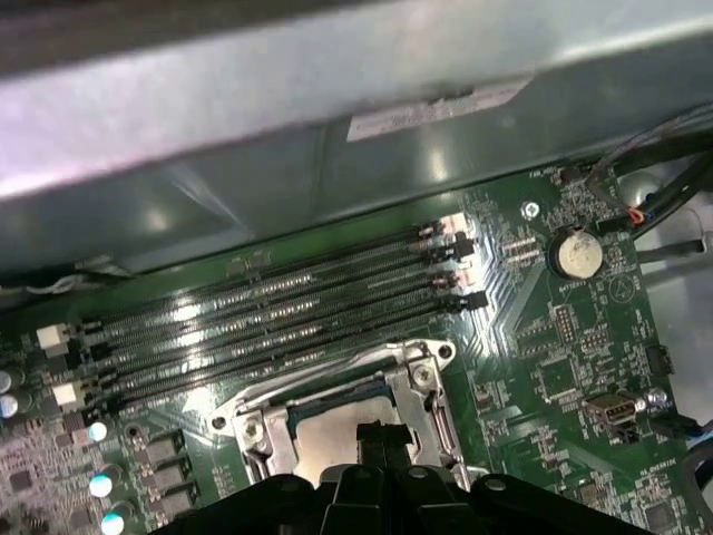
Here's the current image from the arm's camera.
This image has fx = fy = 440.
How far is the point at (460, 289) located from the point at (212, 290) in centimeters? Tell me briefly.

Just about 9.7 centimeters.

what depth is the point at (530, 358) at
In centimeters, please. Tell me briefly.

Approximately 19.0 centimeters.

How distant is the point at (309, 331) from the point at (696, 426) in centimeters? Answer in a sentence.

I'd say 16.4 centimeters.

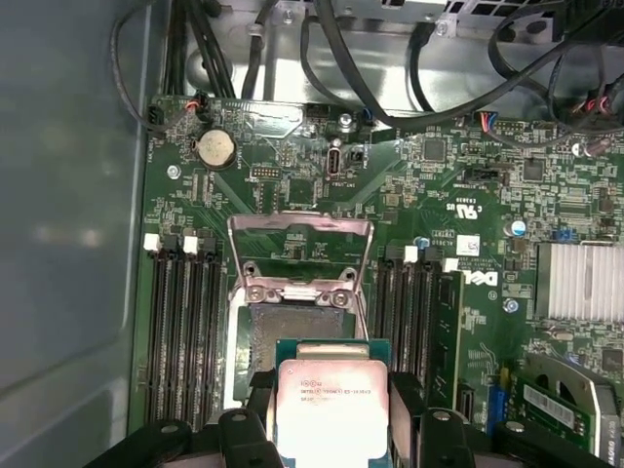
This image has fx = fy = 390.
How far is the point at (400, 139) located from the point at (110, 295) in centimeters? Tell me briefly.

Just about 17.9 centimeters.

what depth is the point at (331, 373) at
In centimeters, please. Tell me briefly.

Approximately 14.8 centimeters.

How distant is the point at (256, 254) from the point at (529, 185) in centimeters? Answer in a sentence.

I'd say 16.4 centimeters.

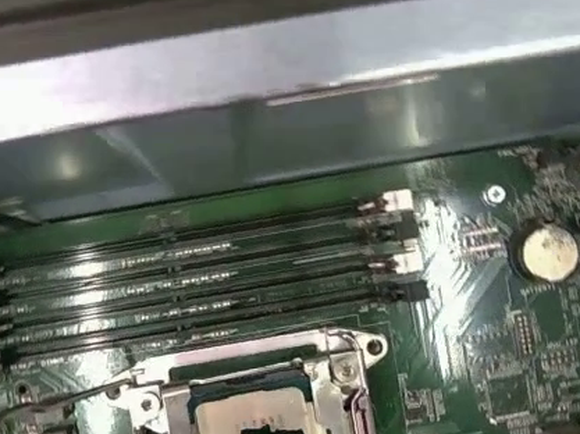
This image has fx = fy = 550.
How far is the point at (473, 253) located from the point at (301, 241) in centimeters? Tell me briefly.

Just about 6.4 centimeters.

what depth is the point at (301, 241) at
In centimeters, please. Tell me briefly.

Approximately 19.9 centimeters.

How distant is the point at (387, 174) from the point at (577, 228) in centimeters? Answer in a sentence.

I'd say 7.4 centimeters.

